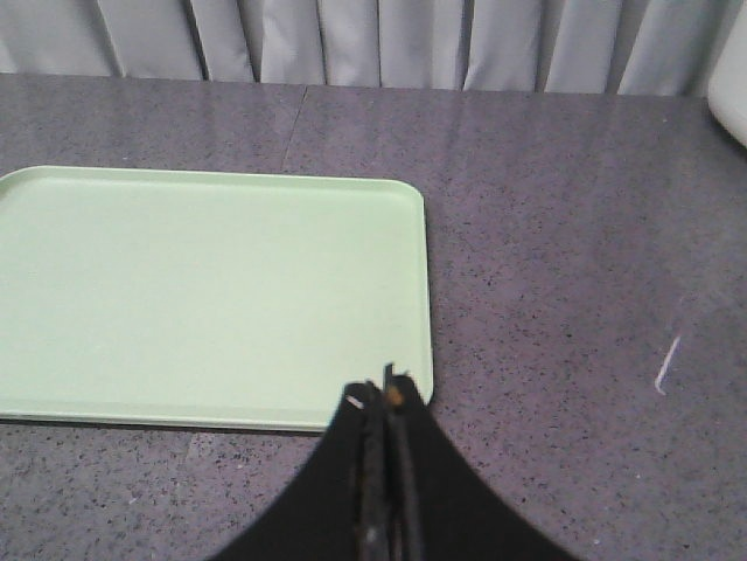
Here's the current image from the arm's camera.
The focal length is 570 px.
**Along the gripper's forward direction, how far do the fingertips have left to the light-green tray at pixel (193, 298)? Report lengths in mm. Answer in a sentence.**
Along the tool axis, the light-green tray at pixel (193, 298) sits beyond the tool tip by 280 mm.

**Is the light-green tray at pixel (193, 298) to the gripper's left or to its right? Answer in a sentence.**
Relative to the end effector, the light-green tray at pixel (193, 298) falls on the left.

